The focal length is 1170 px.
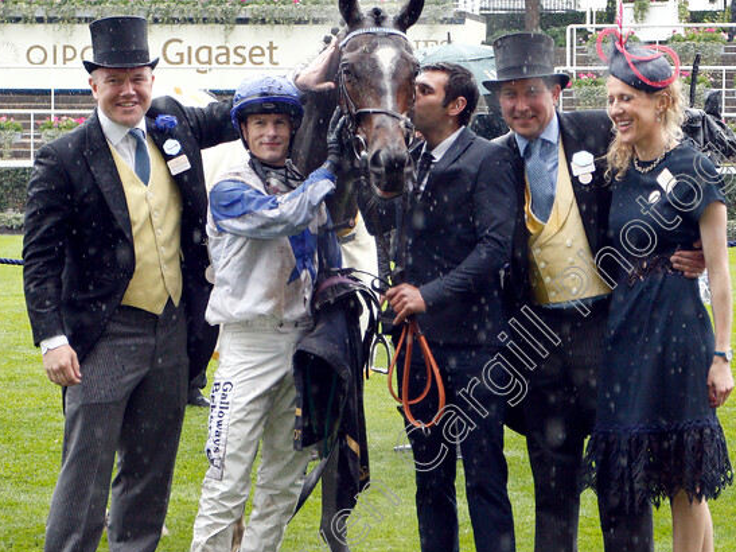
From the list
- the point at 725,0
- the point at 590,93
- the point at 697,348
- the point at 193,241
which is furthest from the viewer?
the point at 725,0

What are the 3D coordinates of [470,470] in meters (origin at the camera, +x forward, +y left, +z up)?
(3.72, -0.33, -0.62)

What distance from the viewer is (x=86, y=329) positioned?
13.2 feet

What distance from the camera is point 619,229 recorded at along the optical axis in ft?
12.0

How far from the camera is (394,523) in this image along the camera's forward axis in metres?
5.48

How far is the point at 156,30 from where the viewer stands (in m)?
25.2

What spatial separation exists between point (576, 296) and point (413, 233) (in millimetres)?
583

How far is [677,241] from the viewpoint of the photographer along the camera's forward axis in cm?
358

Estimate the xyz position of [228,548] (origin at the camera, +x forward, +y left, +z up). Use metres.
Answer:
(3.86, 0.46, -0.90)

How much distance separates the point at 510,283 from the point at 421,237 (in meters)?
0.37

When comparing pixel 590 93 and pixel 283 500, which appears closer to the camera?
pixel 283 500

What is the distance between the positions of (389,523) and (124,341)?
1.93 m

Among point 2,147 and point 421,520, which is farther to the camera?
point 2,147

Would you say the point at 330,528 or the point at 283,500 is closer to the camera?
the point at 283,500

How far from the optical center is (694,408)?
11.5 ft

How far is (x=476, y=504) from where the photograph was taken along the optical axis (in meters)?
3.74

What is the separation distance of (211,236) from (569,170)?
4.03 feet

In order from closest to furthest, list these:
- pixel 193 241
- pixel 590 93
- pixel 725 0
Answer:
pixel 193 241 < pixel 590 93 < pixel 725 0

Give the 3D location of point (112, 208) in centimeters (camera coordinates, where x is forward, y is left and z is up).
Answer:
(402, 87, 23)

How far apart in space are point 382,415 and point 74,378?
406 cm

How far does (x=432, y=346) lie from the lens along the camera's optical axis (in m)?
3.74

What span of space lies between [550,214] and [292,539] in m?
2.09

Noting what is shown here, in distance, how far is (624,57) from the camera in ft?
11.9
